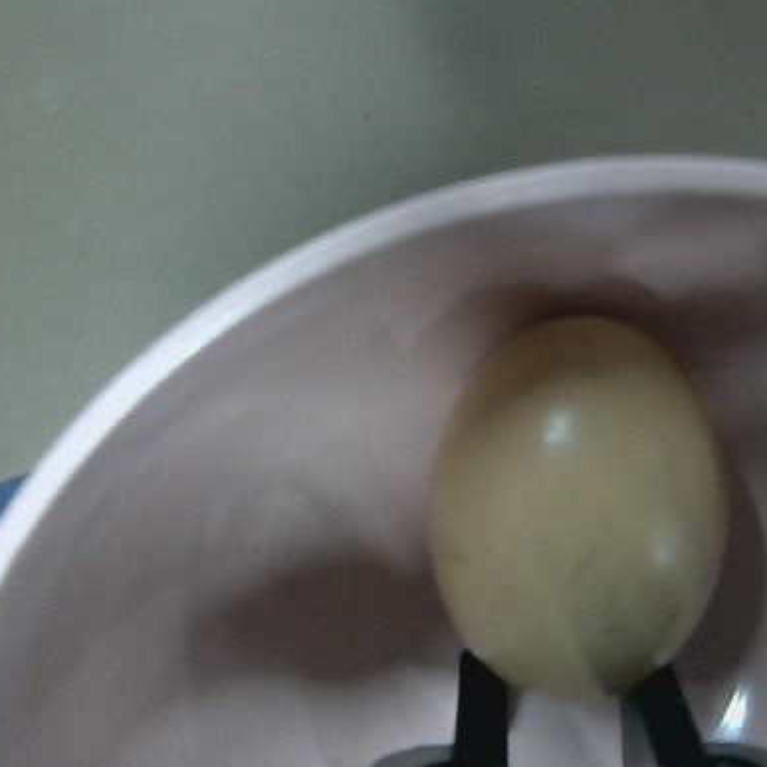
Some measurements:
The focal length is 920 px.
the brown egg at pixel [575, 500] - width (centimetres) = 4.7
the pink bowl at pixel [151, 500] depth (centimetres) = 15.4
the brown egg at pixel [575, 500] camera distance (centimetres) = 14.0
